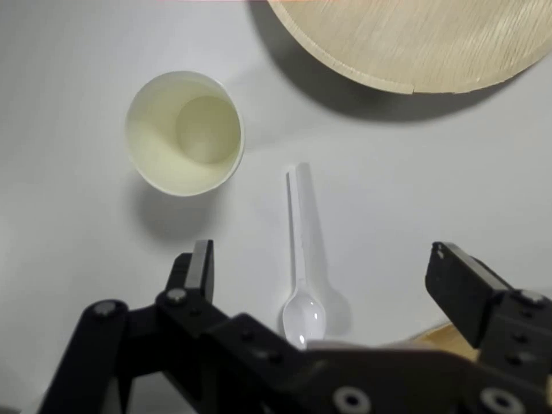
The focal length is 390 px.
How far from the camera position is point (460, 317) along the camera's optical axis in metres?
0.14

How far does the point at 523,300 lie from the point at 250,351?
0.267 feet

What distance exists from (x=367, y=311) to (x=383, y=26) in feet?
0.77

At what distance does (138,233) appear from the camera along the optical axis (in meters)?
0.34

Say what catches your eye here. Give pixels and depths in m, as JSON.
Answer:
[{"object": "pale round plate", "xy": [431, 39], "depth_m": 0.299}, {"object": "upright paper cup", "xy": [184, 135], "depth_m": 0.321}, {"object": "white plastic spoon", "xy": [299, 259], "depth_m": 0.347}]

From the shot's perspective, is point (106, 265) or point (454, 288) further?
point (106, 265)

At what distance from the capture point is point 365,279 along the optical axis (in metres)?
0.35

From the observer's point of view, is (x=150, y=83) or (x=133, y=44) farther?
(x=133, y=44)

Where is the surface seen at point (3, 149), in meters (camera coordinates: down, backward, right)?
(-0.051, -0.330, -0.242)

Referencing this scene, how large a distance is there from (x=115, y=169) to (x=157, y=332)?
0.852 feet

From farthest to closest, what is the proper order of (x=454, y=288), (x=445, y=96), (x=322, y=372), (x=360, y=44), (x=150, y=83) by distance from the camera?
1. (x=445, y=96)
2. (x=360, y=44)
3. (x=150, y=83)
4. (x=454, y=288)
5. (x=322, y=372)

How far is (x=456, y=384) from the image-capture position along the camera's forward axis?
0.258 ft

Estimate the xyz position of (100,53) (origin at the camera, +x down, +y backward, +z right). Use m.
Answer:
(-0.126, -0.312, -0.144)

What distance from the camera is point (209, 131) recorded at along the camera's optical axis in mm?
321

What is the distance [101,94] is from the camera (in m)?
0.32

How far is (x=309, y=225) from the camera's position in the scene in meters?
0.34

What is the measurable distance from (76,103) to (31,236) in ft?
0.43

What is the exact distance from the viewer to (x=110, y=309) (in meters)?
0.10
